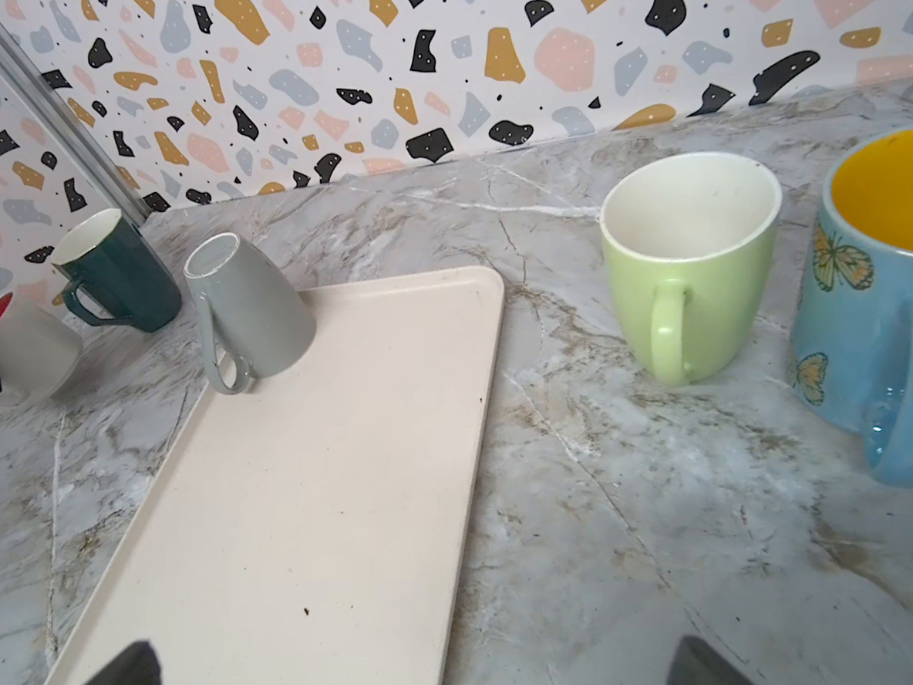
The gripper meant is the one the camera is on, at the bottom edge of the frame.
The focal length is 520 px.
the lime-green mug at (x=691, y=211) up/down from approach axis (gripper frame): up by 1.2 inches
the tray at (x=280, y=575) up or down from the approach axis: down
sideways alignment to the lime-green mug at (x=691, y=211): right by 6.1 inches
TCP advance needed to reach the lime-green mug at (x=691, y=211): 9.5 inches
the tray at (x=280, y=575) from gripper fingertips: 10.6 inches
